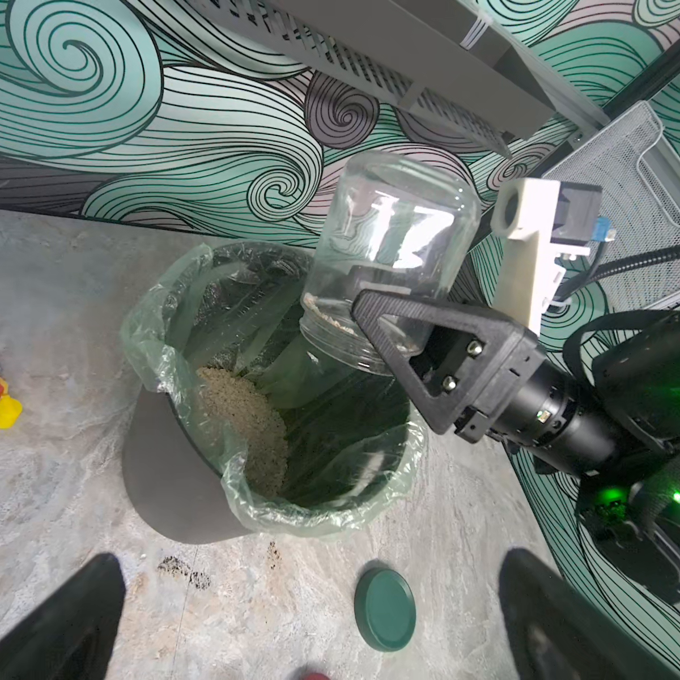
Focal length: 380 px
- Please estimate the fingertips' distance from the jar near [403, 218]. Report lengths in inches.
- about 6.3 inches
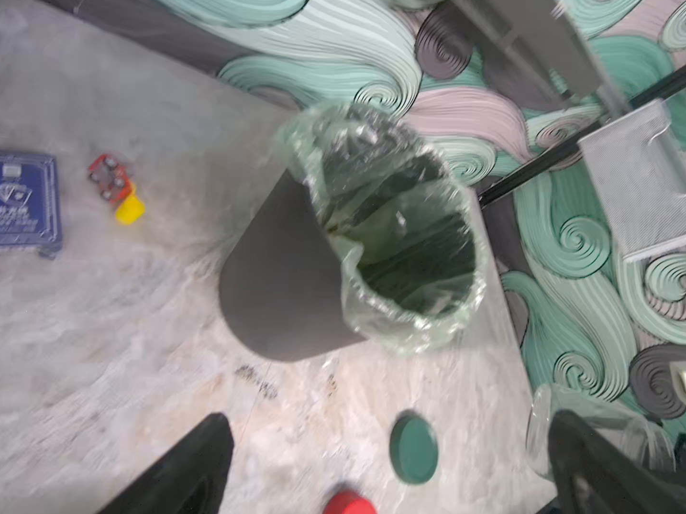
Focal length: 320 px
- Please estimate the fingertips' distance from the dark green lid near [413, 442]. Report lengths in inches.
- about 17.2 inches
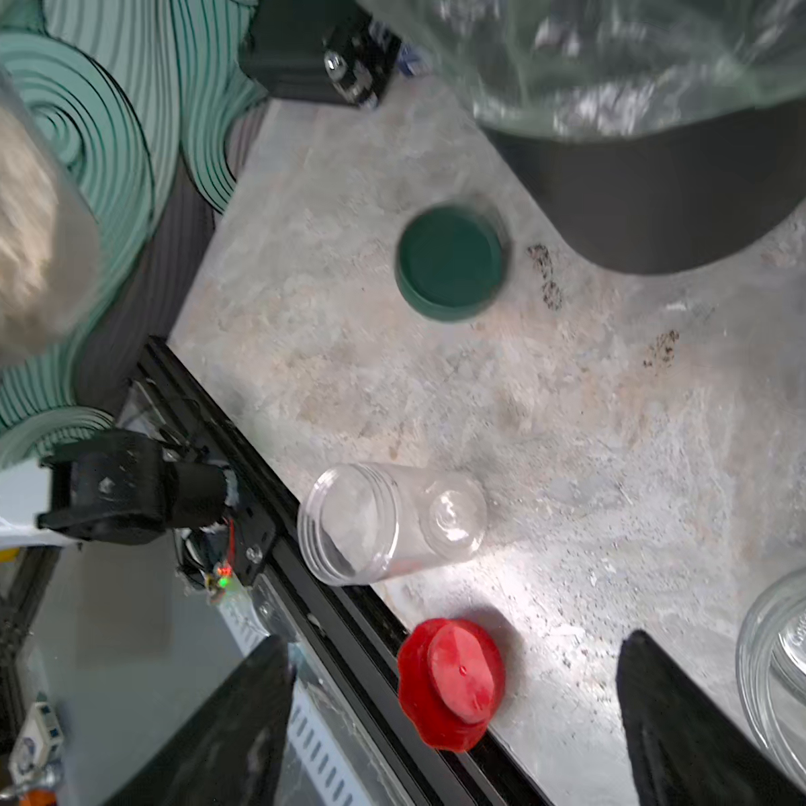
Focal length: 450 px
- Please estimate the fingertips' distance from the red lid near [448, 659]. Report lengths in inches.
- about 9.8 inches
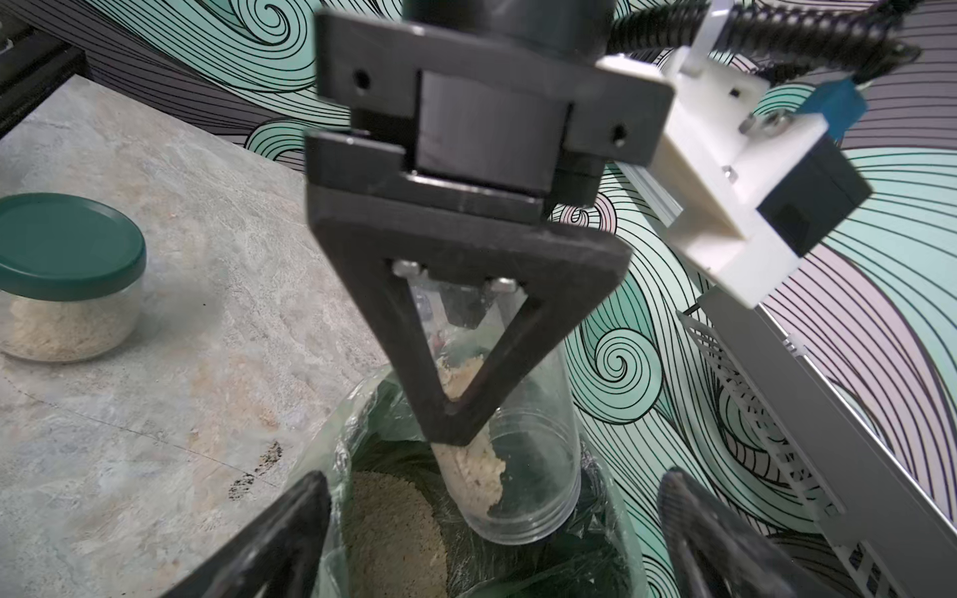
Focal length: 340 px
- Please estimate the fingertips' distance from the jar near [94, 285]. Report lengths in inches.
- about 12.9 inches
